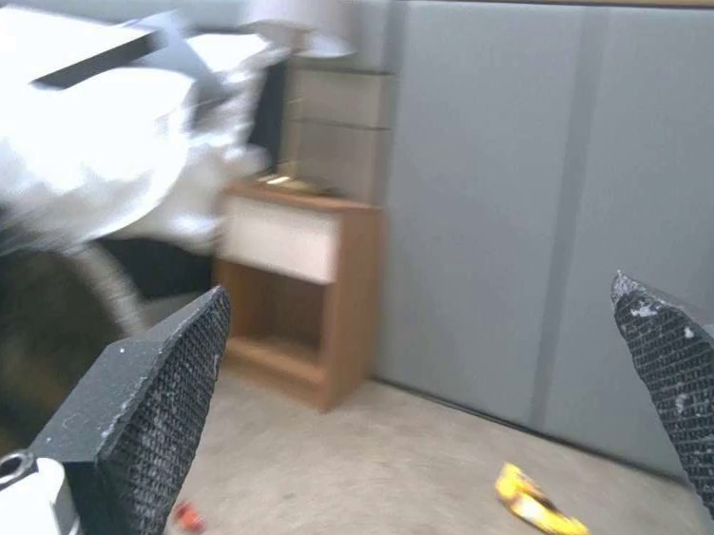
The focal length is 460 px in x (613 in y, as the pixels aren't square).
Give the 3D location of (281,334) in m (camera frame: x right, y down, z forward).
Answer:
(-0.249, 0.167, 1.551)

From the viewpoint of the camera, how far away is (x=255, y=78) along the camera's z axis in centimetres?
149.7

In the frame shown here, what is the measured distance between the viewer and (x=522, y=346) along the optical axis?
128.3 centimetres

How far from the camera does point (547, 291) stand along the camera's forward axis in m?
1.234

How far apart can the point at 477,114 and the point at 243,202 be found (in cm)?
66.8

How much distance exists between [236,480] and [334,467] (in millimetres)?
210

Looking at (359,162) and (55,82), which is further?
(359,162)

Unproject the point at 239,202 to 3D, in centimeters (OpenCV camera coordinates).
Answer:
(-32.8, -13.4, 131.3)

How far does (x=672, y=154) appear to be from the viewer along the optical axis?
1.056m

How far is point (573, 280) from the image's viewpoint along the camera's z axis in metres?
1.201

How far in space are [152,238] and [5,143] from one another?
39.1 cm

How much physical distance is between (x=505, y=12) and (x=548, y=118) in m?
0.231

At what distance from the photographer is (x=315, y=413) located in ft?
4.028

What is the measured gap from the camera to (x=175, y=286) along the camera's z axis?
1.292m

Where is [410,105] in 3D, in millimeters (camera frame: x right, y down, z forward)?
(154, -349, 1335)

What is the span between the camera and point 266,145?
5.054 ft

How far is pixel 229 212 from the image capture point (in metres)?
1.330

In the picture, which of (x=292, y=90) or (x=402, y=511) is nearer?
(x=402, y=511)

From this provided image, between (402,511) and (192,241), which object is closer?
(402,511)

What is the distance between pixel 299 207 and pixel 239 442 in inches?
18.36

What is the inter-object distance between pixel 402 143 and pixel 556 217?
46.2cm
